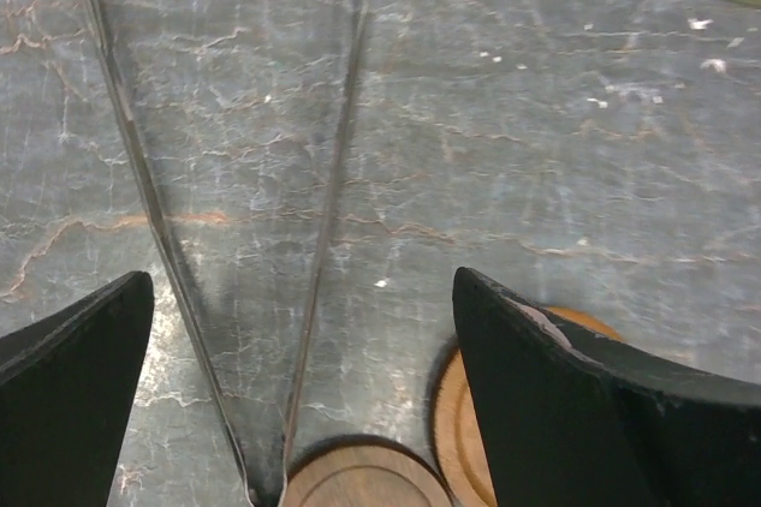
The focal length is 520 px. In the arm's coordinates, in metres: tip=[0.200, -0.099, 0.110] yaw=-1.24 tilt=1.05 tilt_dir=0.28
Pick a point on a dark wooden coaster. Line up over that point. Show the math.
Dark wooden coaster: pixel (363, 473)
Where the gripper would land: (281, 293)
Error right in the picture ≈ 0.038 m
Error up in the picture ≈ -0.082 m
Picture right, in the arm's axes = (cos(yaw), sin(yaw)) = (cos(-1.24), sin(-1.24)) = (0.325, -0.946)
Picture up, in the arm's axes = (-sin(yaw), cos(yaw)) = (0.946, 0.325)
Move = error right × picture right + error up × picture up = 0.038 × (0.325, -0.946) + (-0.082) × (0.946, 0.325) = (-0.065, -0.063) m
Goal = tip + move = (0.200, -0.099) + (-0.065, -0.063) = (0.135, -0.162) m
Length of the move = √((-0.065)² + (-0.063)²) = 0.091 m
Lined up before the move (within 0.02 m)? 0.091 ≥ 0.02, so no
